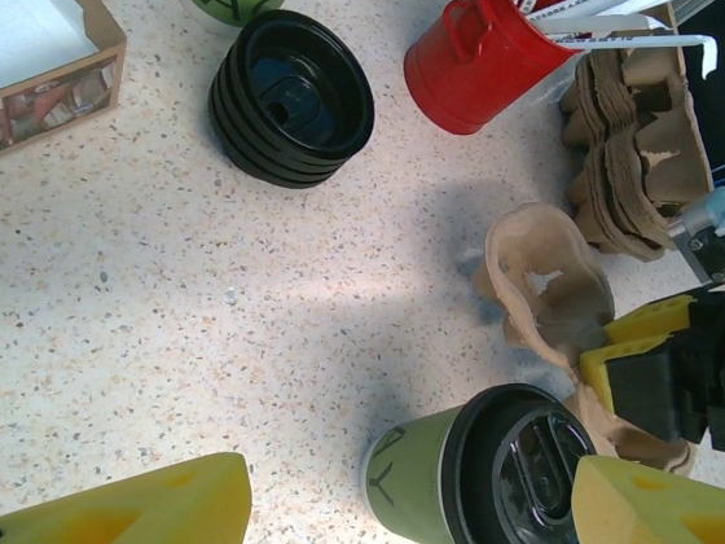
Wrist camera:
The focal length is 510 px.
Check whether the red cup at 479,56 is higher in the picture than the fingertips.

yes

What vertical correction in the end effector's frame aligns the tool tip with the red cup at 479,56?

up by 6.2 cm

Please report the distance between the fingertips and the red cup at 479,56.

~33.4 cm

